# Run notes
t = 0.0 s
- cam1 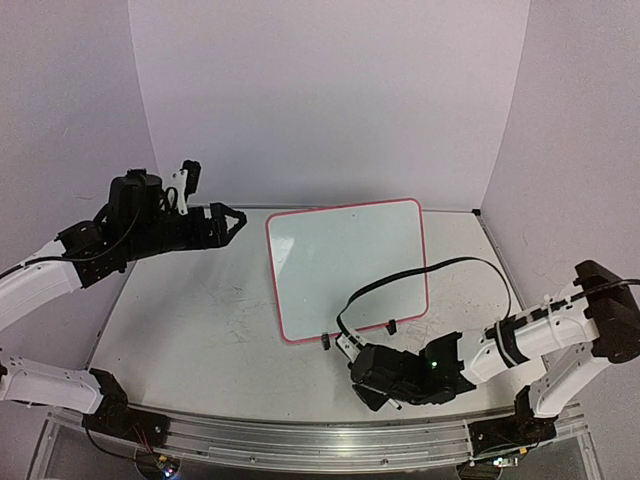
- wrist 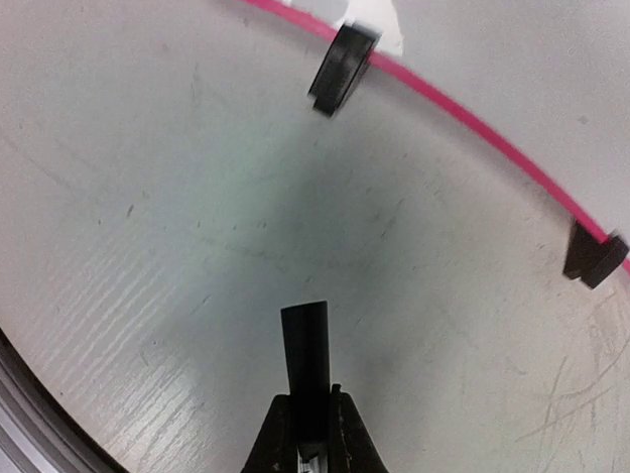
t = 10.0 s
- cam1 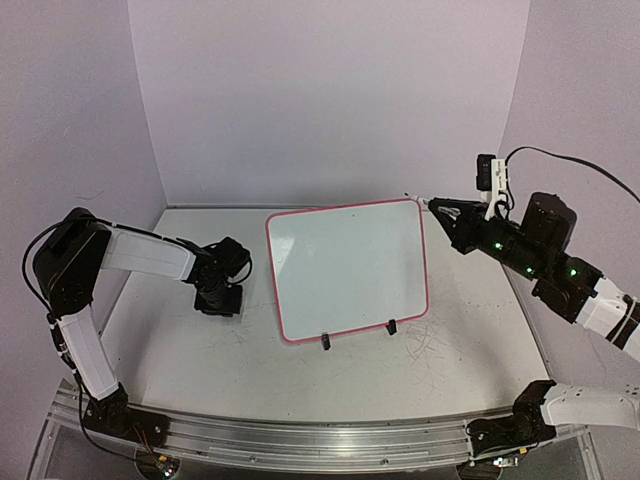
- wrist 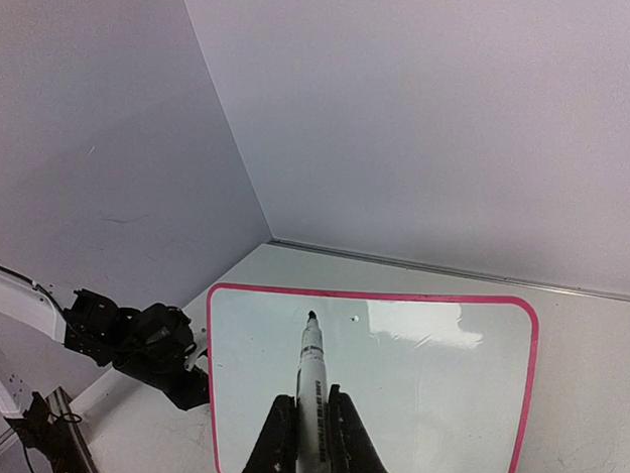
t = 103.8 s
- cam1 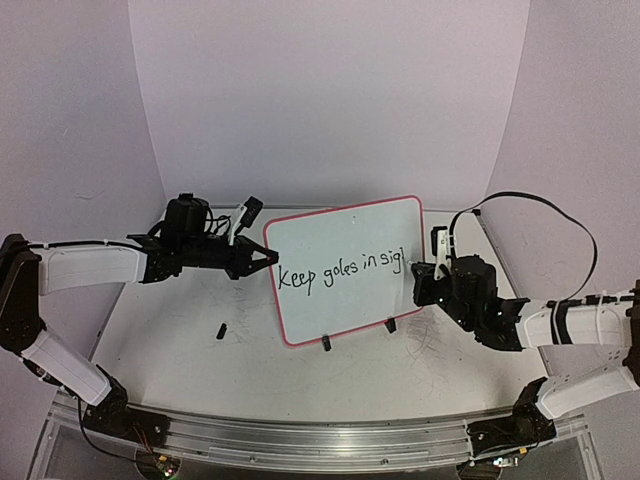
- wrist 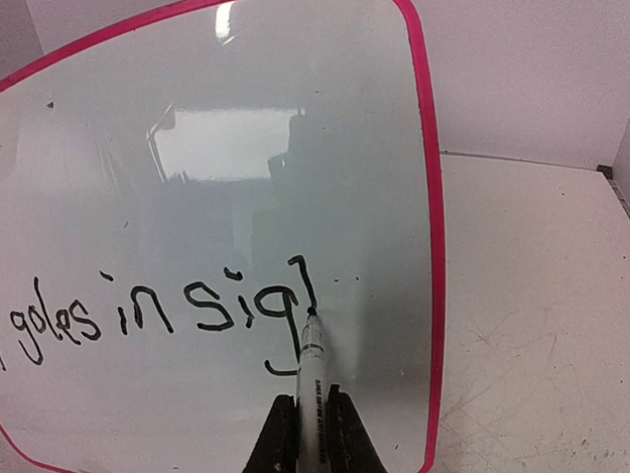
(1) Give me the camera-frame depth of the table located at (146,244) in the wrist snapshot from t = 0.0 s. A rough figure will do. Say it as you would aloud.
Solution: Twelve centimetres.
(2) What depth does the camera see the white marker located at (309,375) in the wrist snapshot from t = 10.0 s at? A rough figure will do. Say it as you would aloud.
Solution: Ten centimetres.
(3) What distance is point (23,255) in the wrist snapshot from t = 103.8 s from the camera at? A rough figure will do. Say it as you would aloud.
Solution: Fourteen centimetres.
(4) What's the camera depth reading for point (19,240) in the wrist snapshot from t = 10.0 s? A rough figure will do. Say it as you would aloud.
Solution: Fifty-five centimetres.
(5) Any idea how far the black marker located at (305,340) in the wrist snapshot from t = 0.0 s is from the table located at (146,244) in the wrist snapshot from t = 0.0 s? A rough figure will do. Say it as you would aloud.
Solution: Eight centimetres.
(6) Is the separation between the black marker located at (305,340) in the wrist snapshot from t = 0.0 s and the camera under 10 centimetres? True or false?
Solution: True.
